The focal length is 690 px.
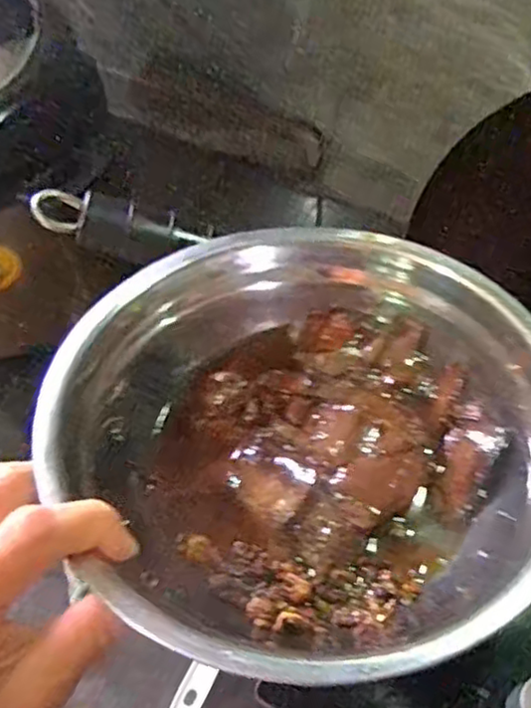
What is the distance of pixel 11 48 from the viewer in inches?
22.77

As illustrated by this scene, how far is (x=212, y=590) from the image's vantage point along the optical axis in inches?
10.85

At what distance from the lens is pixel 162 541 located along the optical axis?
0.291 meters

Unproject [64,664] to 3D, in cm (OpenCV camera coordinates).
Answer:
(-6.7, 10.6, 22.3)

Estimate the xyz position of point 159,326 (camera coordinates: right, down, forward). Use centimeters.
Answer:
(-4.6, -0.8, 31.9)

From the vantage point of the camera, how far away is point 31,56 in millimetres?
587

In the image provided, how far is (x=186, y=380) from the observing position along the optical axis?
12.88 inches

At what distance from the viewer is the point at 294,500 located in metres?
0.286

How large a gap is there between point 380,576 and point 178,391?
125 mm

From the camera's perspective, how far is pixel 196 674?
1.720 feet

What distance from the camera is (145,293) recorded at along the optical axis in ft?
1.028

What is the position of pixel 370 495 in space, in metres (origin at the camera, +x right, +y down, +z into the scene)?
(0.045, 0.063, 0.286)

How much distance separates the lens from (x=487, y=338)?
0.317 meters
